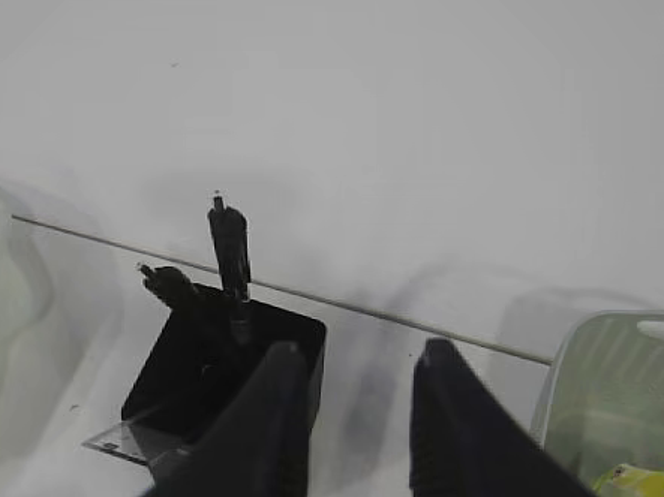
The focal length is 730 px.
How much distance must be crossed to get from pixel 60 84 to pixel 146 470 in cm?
31.4

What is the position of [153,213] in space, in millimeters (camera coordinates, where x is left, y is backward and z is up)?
(123, -515, 25)

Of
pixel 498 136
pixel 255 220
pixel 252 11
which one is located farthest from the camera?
pixel 252 11

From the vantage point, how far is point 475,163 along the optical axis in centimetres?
54.5

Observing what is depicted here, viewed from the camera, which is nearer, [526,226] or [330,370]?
[330,370]

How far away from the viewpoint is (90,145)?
54.5 centimetres

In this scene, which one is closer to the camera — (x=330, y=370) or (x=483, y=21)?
(x=330, y=370)

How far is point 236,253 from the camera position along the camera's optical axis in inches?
13.32

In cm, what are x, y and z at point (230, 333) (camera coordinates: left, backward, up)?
(5.2, -37.9, -4.3)

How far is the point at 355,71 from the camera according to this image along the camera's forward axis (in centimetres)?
59.3

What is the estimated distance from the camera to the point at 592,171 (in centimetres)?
54.4

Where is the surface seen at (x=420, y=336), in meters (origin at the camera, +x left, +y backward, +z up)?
(-0.056, -0.470, -0.056)

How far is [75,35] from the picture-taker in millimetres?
606

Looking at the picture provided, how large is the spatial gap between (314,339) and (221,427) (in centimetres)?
27.1

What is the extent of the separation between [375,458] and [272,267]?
0.466 feet

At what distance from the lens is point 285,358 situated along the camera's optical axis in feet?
0.358

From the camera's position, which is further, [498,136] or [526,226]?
[498,136]

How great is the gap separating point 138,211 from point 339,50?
21.7cm

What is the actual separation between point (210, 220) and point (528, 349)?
0.239m

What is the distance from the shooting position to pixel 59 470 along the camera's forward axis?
1.385 feet

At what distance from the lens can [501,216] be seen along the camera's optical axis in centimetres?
52.0

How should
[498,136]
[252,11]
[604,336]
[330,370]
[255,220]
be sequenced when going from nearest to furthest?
[604,336], [330,370], [255,220], [498,136], [252,11]

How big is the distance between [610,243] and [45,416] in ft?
1.246
